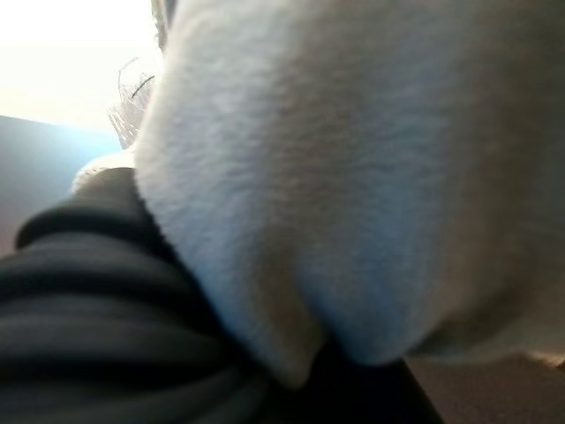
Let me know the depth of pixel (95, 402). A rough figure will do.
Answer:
0.04 meters
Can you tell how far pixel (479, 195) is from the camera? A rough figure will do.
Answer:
0.05 meters
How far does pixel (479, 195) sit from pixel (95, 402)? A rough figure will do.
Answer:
0.07 meters
